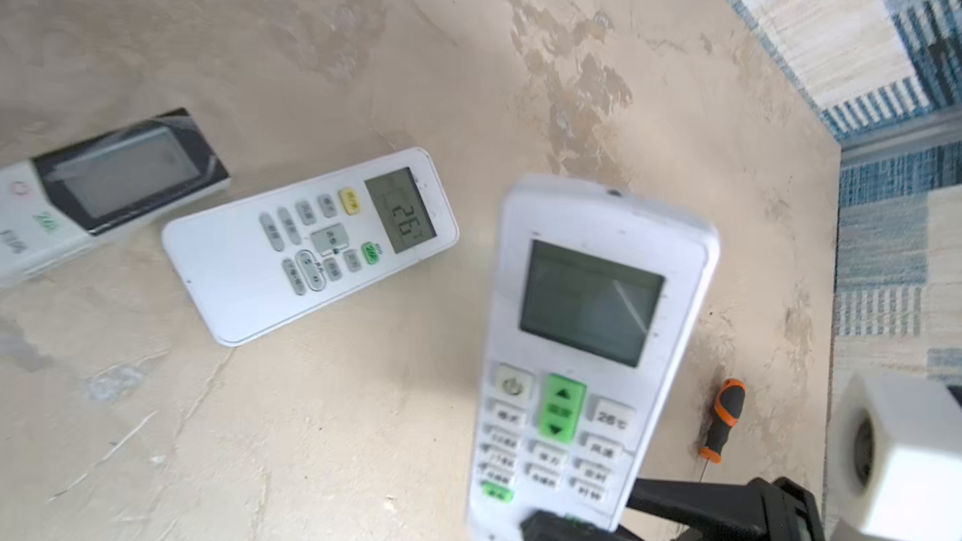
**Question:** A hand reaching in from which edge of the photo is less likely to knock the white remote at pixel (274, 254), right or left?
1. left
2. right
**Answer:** 2

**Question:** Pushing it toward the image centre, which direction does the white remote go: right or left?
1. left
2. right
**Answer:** 2

